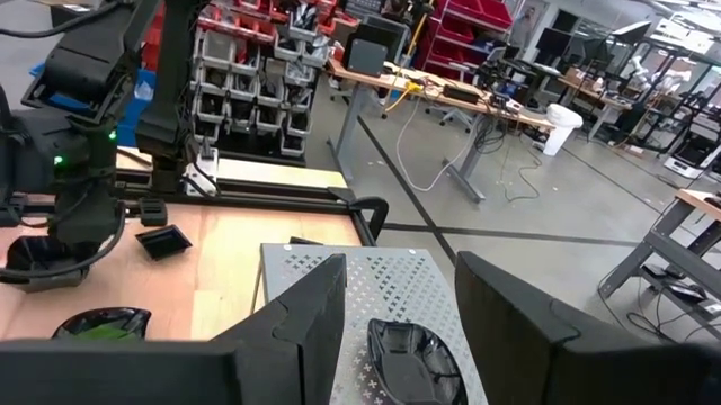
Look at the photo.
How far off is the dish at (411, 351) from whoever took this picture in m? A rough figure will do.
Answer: about 0.34m
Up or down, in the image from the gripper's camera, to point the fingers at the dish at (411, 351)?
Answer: down
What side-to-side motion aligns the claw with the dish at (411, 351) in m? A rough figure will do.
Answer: right by 0.04m
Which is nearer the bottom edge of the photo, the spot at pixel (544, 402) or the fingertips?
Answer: the spot at pixel (544, 402)
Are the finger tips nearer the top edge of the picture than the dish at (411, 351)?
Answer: yes
